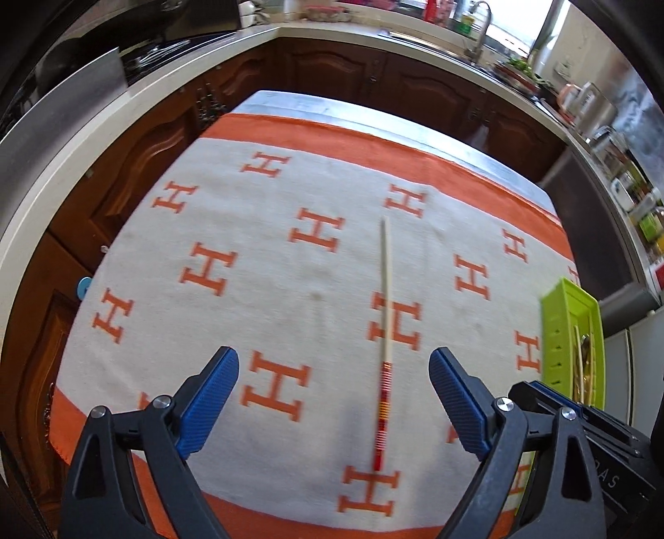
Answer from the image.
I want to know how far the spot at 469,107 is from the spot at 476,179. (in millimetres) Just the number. 561
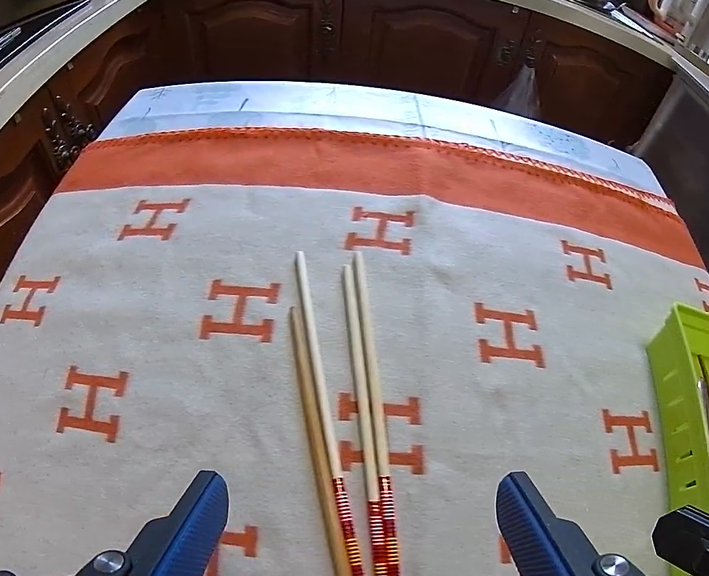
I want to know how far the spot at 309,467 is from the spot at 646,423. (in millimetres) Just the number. 234
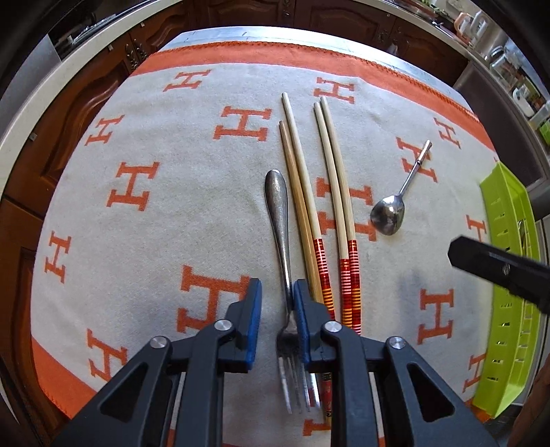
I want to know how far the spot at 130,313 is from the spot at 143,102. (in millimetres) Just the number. 225
